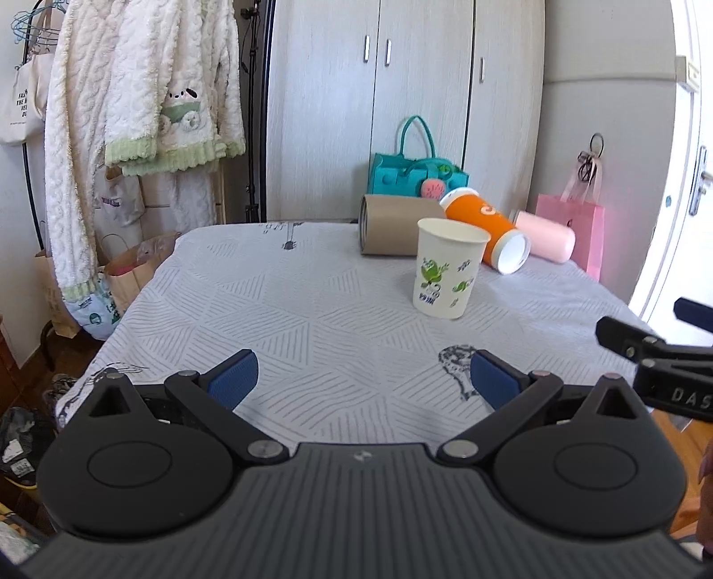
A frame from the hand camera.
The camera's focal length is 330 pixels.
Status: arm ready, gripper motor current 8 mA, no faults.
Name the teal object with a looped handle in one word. Bag
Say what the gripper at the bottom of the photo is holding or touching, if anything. The gripper isn't holding anything.
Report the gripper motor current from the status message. The gripper motor current is 8 mA.
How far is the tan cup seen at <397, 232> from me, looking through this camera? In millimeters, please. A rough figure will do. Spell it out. three hundred ninety-four millimetres
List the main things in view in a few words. Table, cups, bags, hanging clothes, wardrobe, grippers
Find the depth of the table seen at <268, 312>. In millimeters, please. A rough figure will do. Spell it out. two hundred ninety-one millimetres
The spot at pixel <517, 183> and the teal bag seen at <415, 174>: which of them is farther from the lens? the spot at pixel <517, 183>
